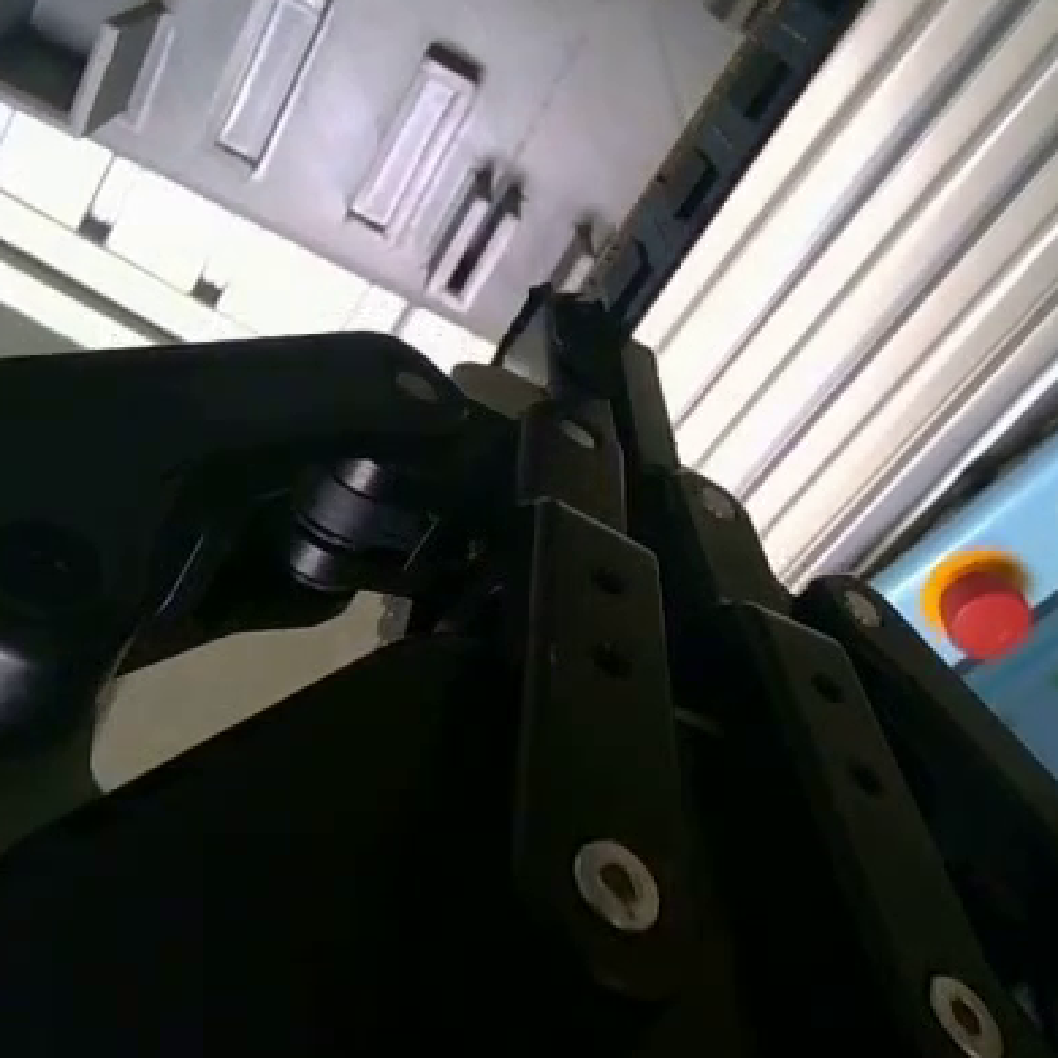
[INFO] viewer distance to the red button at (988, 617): 36.2 centimeters
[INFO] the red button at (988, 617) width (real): 2.7 centimeters
